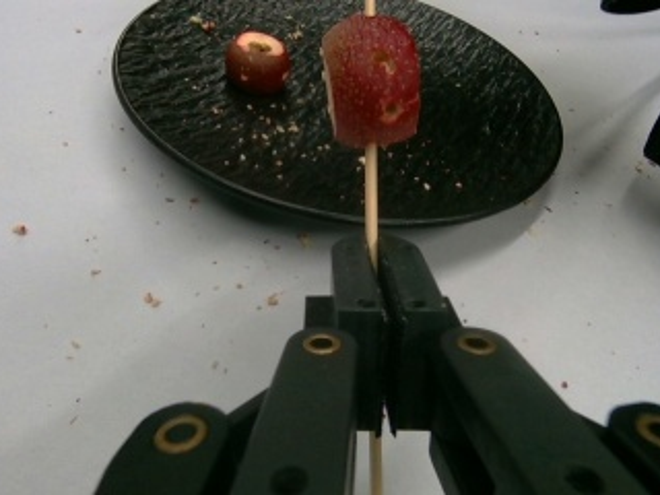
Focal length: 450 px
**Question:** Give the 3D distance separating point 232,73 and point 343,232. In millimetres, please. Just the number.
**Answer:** 94

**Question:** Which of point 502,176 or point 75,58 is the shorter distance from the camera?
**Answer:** point 502,176

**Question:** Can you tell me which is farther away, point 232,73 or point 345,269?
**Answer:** point 232,73

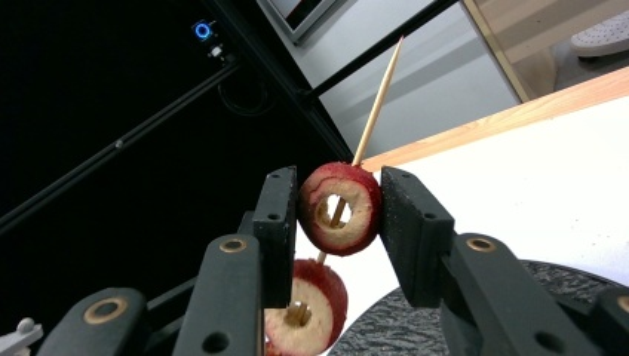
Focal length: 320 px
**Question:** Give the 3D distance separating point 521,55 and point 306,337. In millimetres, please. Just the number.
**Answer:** 1518

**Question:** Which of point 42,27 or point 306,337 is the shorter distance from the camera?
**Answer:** point 306,337

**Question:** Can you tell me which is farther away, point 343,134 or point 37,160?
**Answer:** point 343,134

